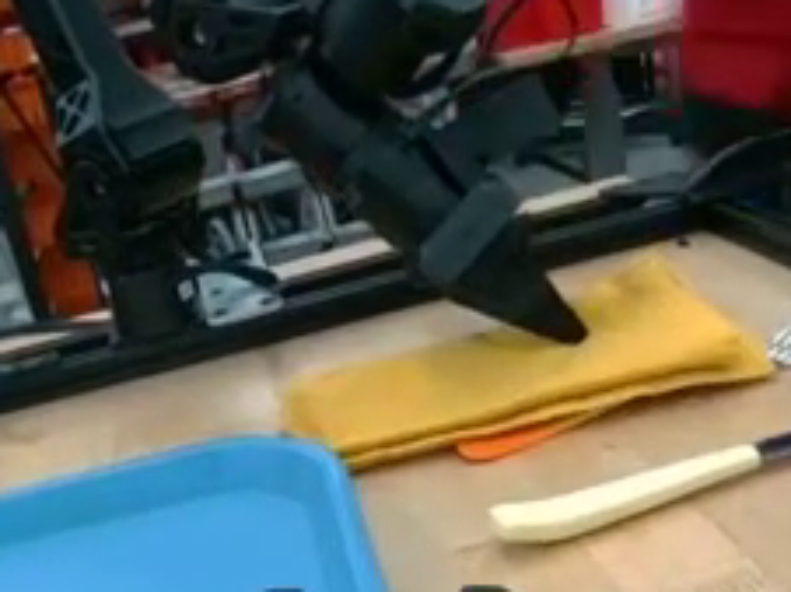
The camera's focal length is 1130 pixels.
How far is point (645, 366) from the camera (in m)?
0.521
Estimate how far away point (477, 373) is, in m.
0.570
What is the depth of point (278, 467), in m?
0.523
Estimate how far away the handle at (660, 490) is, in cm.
45.9
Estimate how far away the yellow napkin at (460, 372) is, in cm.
55.6
